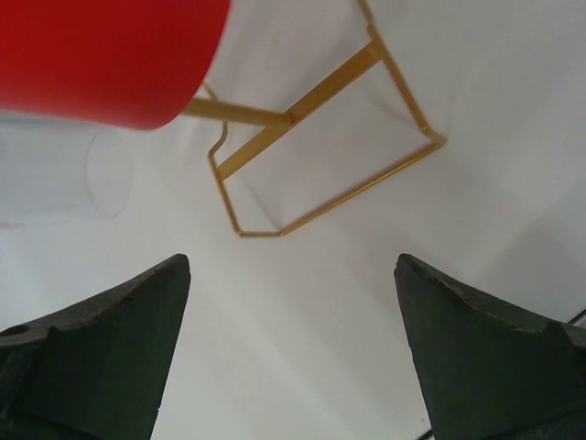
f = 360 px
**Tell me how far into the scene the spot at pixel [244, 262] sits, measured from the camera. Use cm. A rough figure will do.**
33 centimetres.

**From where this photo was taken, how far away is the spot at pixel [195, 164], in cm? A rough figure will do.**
35 centimetres.

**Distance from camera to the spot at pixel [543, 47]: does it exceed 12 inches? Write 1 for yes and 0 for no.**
0

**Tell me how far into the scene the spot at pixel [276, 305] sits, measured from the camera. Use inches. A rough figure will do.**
12 inches.

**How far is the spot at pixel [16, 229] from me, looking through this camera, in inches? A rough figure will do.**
25 inches.

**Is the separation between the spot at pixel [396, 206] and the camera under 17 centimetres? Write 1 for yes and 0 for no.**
0

